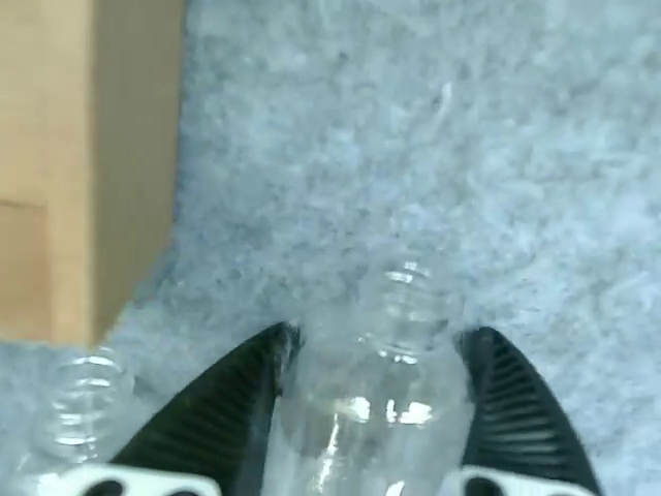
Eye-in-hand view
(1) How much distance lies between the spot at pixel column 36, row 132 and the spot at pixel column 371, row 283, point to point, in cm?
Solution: 7.9 cm
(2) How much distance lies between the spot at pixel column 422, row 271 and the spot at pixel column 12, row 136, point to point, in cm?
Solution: 9.3 cm
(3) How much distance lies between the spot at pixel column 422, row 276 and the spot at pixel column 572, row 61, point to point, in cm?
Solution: 5.4 cm
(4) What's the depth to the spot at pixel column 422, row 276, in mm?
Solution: 111 mm
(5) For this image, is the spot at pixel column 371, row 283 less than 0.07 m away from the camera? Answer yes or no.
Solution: no
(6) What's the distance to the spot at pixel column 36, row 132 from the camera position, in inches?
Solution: 3.8 in
